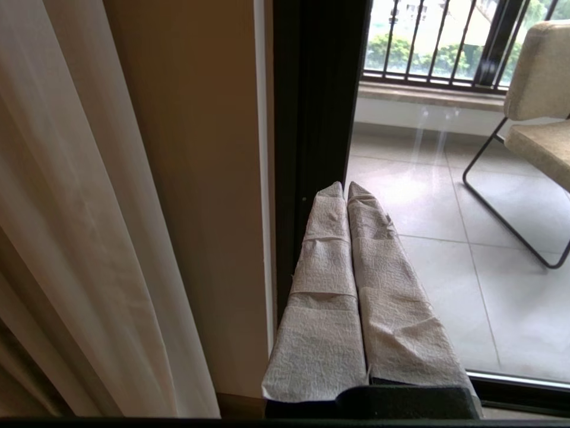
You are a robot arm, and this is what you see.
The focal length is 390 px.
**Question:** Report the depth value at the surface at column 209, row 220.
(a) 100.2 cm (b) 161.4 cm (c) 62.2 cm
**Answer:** (c) 62.2 cm

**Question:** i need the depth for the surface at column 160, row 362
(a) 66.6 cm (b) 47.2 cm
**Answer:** (a) 66.6 cm

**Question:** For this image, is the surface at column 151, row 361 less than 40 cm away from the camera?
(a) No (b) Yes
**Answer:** (a) No

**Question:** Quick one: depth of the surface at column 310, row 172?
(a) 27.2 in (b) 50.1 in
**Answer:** (a) 27.2 in

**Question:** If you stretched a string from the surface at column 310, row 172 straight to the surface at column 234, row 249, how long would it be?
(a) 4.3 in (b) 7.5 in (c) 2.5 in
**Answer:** (b) 7.5 in

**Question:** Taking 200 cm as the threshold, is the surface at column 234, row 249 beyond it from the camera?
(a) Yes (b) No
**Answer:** (b) No

